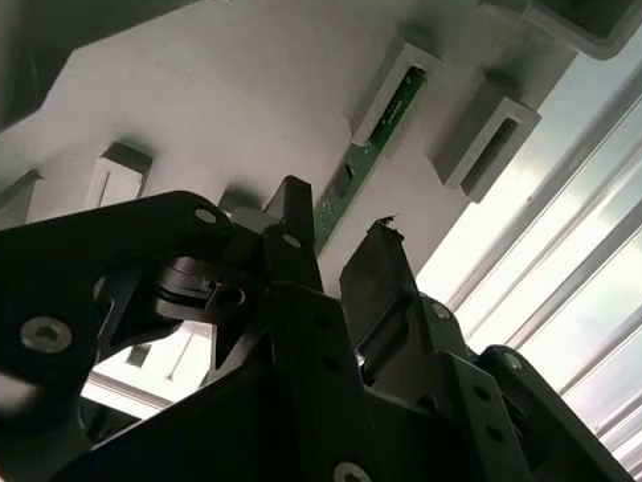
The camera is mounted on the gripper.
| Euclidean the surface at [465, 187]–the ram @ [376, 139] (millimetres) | 37 |
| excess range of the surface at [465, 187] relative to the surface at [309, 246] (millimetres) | 70 |
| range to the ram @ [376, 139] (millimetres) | 180 |
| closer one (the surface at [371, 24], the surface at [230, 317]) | surface at [230, 317] |
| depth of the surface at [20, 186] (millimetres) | 199 |
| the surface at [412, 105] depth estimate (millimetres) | 167 |
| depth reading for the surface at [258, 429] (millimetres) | 72 |
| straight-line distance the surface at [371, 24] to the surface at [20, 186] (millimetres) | 145 |
